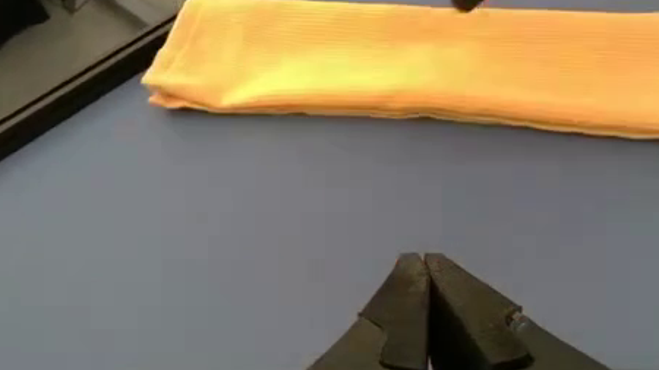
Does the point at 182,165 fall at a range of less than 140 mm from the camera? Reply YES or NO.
NO
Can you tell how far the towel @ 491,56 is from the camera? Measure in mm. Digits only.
340
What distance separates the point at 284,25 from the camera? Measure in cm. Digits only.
38.2
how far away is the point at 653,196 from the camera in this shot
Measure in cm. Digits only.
25.0
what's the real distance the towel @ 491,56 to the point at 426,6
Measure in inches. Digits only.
3.4
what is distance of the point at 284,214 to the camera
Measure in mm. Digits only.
285
